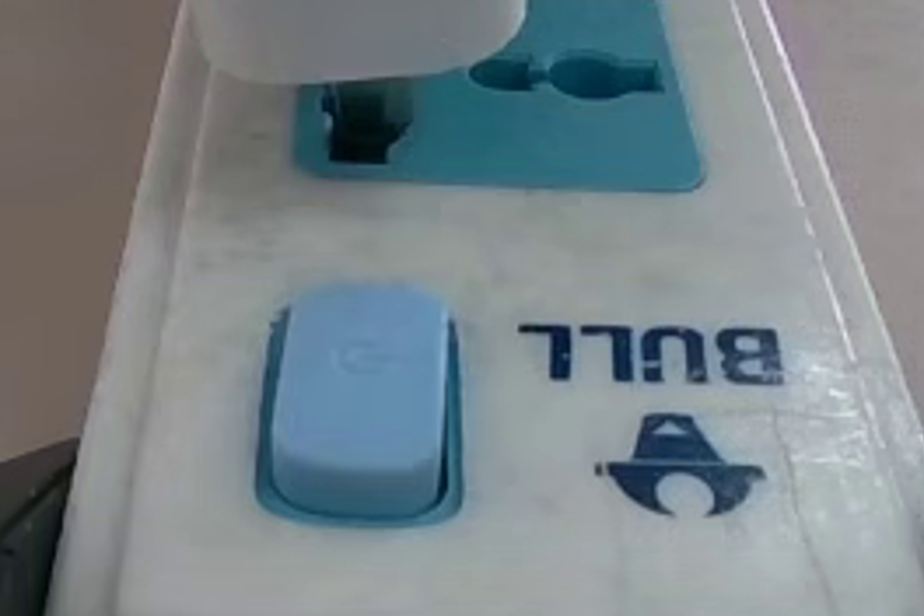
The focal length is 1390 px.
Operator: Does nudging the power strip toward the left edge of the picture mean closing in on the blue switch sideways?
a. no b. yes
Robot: b
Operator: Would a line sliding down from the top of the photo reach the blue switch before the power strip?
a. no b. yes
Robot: b
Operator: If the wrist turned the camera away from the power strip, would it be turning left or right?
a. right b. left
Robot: b
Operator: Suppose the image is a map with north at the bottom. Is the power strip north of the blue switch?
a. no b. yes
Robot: b
